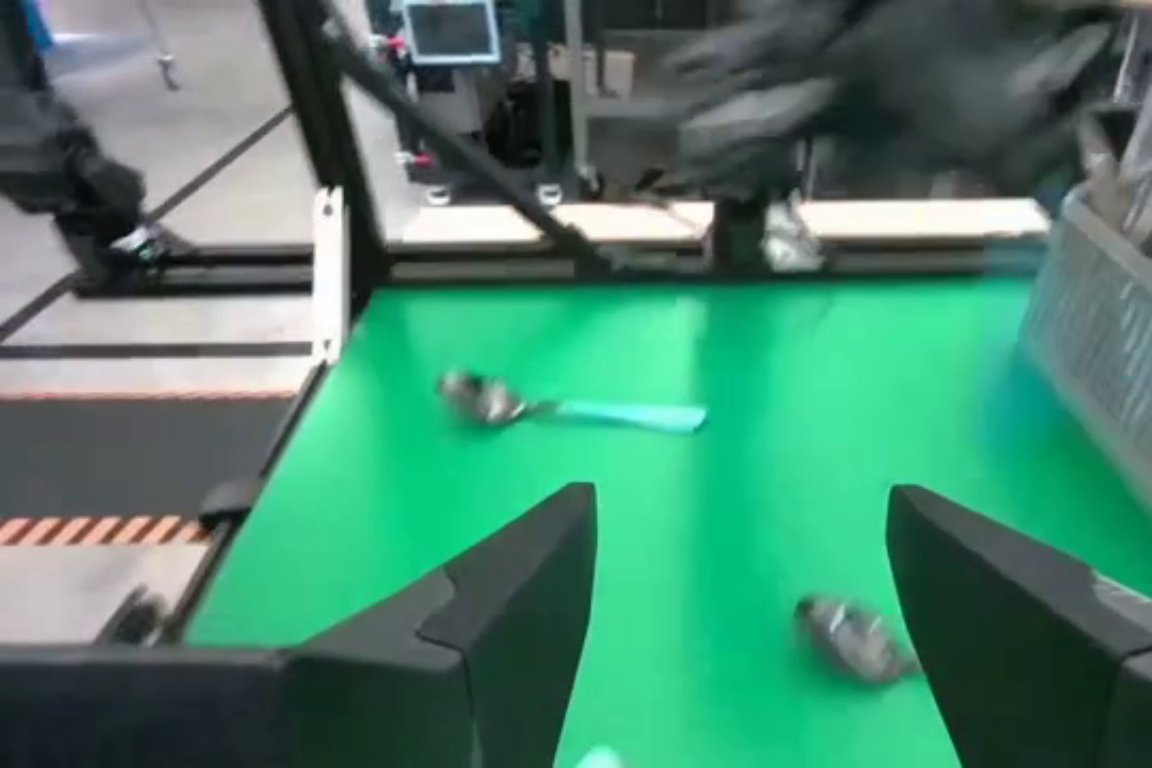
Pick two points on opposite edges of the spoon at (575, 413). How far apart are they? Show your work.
Real size ≈ 18.5 cm
Edge pixels: (440, 393), (691, 431)
Size in pixels = √((691 - 440)² + (431 - 393)²) = 254 px
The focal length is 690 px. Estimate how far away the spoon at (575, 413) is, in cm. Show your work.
Distance = focal length · real size / size in pixels = 690 · 18.5 / 254 = 50.3 cm
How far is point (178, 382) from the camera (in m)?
1.796
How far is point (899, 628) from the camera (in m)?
0.390
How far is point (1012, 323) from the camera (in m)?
0.634
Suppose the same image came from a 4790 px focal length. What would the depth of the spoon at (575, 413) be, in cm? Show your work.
Distance = focal length · real size / size in pixels = 4790 · 18.5 / 254 = 348.9 cm
